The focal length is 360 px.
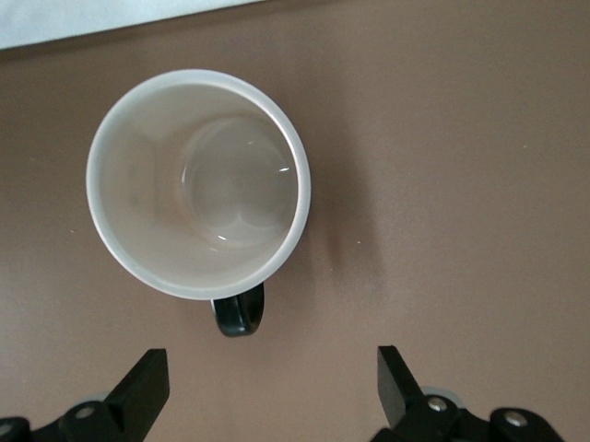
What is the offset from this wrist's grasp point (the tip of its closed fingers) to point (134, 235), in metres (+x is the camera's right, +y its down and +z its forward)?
(-0.067, -0.054, 0.006)

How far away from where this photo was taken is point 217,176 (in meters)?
0.233

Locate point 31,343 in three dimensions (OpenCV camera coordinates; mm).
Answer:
(-191, 87, 254)

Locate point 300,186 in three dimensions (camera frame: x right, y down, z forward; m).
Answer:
(0.001, -0.015, 0.153)

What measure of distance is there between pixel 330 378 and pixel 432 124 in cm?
18.2

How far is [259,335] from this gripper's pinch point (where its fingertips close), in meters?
0.085

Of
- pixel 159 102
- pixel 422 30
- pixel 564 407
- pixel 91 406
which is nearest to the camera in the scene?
pixel 91 406

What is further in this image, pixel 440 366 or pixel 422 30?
pixel 440 366

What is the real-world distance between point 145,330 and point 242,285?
135 millimetres

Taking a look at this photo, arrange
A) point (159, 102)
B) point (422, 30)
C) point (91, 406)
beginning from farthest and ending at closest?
point (422, 30) → point (159, 102) → point (91, 406)

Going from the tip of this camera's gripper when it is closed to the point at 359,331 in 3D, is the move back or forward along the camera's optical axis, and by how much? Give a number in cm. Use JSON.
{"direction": "forward", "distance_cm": 7.7}

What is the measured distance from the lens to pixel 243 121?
0.745 ft

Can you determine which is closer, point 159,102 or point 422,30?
point 159,102

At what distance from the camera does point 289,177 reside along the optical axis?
230mm

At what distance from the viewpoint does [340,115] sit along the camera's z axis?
22.4cm

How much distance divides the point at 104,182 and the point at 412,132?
0.175 m

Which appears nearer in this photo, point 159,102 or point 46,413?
point 159,102

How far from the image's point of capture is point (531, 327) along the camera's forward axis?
235 millimetres

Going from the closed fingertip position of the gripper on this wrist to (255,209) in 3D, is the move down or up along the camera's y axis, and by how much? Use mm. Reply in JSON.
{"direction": "up", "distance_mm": 68}

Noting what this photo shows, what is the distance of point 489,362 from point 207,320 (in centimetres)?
19.4

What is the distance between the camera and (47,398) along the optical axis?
25.9cm

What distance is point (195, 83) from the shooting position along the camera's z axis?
151mm

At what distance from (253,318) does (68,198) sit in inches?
6.16

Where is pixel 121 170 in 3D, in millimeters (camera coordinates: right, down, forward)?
(-84, -25, 169)

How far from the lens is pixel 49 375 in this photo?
10.09 inches

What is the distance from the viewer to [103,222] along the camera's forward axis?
0.153 meters

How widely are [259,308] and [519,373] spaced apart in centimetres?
18.5
